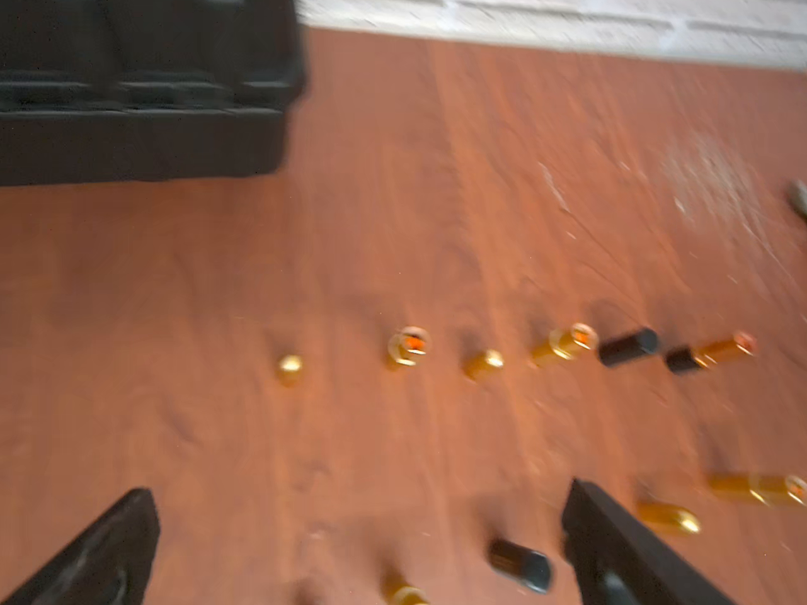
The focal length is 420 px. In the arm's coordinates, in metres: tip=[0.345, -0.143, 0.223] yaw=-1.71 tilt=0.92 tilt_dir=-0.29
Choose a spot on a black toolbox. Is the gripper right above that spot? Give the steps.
Black toolbox: at (11, 34)
Spot straight below the gripper: (305, 480)
Error right in the picture ≈ -0.180 m
Error up in the picture ≈ 0.209 m
Picture right, in the arm's axes = (cos(yaw), sin(yaw)) = (cos(-1.71), sin(-1.71)) = (-0.139, -0.990)
Picture up, in the arm's axes = (-sin(yaw), cos(yaw)) = (0.990, -0.139)
Move = error right · picture right + error up · picture up = -0.180 · (-0.139, -0.990) + 0.209 · (0.990, -0.139) = (0.232, 0.149) m
Goal = tip + move = (0.345, -0.143) + (0.232, 0.149) = (0.577, 0.006) m
Distance to move = √(0.232² + 0.149²) = 0.276 m
Lined up (within 0.02 m)? 0.276 ≥ 0.02, so no
